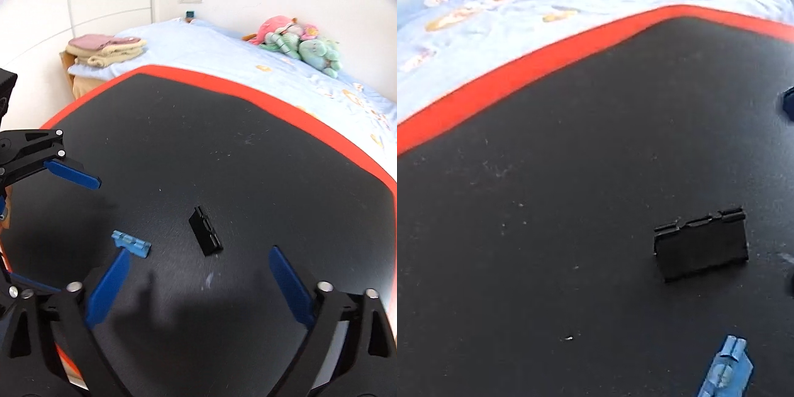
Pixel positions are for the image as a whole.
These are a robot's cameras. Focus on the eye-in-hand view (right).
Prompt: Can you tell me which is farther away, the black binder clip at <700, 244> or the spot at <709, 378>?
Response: black binder clip at <700, 244>

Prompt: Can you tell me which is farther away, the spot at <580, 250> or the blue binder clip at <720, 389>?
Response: spot at <580, 250>

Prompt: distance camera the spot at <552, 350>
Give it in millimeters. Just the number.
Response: 173

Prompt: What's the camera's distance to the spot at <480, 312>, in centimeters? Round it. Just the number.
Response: 20

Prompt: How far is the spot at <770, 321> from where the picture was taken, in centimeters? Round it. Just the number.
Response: 16

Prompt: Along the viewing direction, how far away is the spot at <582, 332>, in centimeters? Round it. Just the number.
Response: 18

